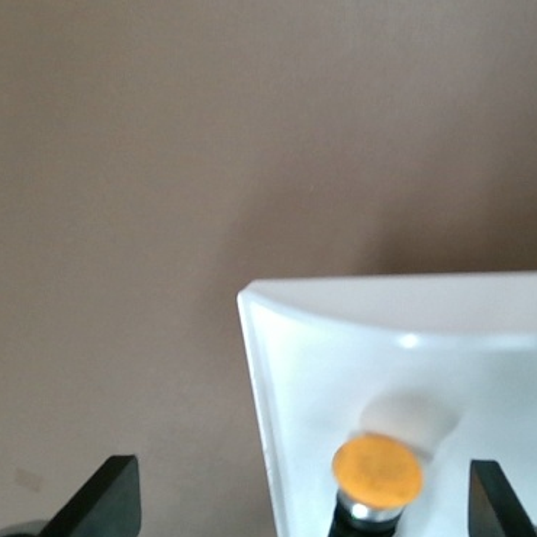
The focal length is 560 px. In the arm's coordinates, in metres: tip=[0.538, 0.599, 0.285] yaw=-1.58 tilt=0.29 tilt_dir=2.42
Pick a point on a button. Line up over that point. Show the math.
Button: at (376, 478)
Where the gripper would land: (352, 356)
Offset right in the picture ≈ 0.011 m
Offset up in the picture ≈ -0.052 m
Picture right, in the arm's axes = (cos(yaw), sin(yaw)) = (cos(-1.58), sin(-1.58)) = (-0.009, -1.000)
Picture up, in the arm's axes = (-sin(yaw), cos(yaw)) = (1.000, -0.009)
Move = offset right × picture right + offset up × picture up = 0.011 × (-0.009, -1.000) + (-0.052) × (1.000, -0.009) = (-0.052, -0.011) m
New position = tip + move = (0.538, 0.599) + (-0.052, -0.011) = (0.486, 0.588) m
Length of the move = √((-0.052)² + (-0.011)²) = 0.053 m
Lined up before the move (within 0.02 m)? 0.053 ≥ 0.02, so no
